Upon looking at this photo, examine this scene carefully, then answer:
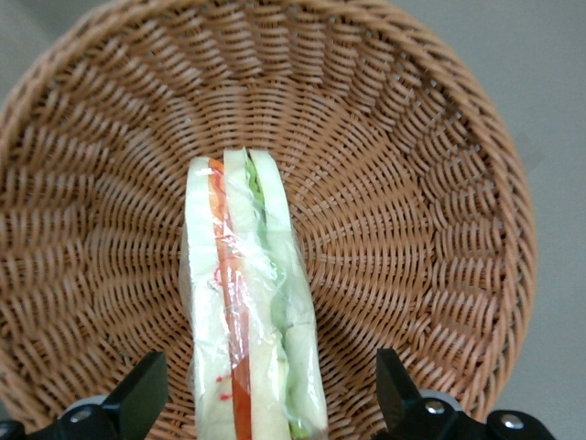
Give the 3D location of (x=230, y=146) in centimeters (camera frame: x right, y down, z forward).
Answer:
(-4.0, -4.8, 21.7)

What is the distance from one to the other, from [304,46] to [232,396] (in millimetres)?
178

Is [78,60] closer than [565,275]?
Yes

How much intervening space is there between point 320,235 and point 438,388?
108 millimetres

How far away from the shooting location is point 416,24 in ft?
0.573

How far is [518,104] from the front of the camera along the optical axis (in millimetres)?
236

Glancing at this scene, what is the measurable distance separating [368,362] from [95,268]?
183 millimetres

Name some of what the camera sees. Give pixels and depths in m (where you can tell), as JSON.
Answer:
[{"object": "clear-wrapped sandwich", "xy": [247, 312]}, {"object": "basket", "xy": [412, 183], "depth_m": 0.223}]

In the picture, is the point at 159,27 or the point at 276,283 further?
the point at 159,27

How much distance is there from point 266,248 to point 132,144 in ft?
0.410

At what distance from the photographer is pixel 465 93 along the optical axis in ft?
0.571

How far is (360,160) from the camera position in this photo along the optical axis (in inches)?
8.62

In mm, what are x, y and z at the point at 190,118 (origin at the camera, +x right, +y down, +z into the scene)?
(-65, -66, 218)

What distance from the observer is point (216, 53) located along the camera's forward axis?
8.01 inches

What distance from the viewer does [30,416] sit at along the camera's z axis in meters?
0.183

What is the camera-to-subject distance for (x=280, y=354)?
0.128m

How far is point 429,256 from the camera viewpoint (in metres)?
0.223

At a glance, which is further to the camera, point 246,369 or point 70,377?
point 70,377
